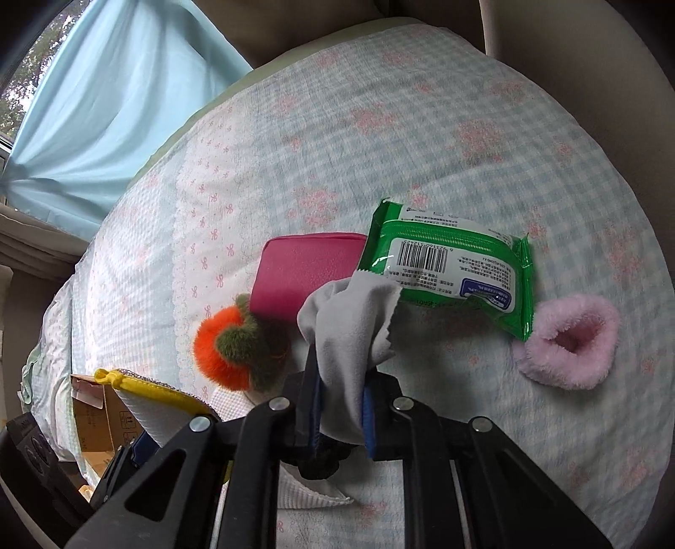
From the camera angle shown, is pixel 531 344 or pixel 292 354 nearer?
pixel 531 344

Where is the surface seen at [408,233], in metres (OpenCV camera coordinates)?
(0.042, -0.033, 0.150)

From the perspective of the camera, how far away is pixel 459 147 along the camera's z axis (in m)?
0.189

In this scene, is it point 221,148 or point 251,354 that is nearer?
point 251,354

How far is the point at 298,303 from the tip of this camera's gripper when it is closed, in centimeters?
6.0

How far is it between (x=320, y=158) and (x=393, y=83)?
13.9 centimetres

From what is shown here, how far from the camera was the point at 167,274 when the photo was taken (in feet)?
1.056

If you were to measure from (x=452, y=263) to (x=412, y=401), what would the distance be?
0.086 meters

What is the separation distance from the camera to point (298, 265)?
0.183 metres

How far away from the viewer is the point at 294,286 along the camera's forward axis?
0.178 m

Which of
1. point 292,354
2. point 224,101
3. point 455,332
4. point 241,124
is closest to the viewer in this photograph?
point 455,332

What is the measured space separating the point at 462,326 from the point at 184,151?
0.545 meters

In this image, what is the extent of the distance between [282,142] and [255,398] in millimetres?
289

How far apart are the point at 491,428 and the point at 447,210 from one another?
16.7cm

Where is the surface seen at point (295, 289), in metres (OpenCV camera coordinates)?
(-0.030, 0.000, 0.177)

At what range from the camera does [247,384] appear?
0.612ft

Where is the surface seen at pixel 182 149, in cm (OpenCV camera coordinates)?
(-31.8, -28.4, 40.2)

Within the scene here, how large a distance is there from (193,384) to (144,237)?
0.313m

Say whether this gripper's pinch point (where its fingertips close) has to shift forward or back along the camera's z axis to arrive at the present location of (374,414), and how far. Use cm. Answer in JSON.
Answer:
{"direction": "back", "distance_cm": 5.4}

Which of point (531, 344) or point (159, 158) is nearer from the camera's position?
point (531, 344)

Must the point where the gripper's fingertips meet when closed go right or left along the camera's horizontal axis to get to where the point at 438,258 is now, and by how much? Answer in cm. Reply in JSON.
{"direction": "right", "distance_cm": 5.5}

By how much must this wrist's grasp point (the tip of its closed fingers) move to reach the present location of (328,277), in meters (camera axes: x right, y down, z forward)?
(-0.008, -0.044, 0.041)

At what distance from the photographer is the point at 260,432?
64 mm

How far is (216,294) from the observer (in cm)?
27.0

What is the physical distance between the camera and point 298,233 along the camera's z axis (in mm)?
240

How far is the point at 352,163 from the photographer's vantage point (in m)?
0.230

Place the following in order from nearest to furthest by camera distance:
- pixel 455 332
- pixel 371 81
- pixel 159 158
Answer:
pixel 455 332 < pixel 371 81 < pixel 159 158
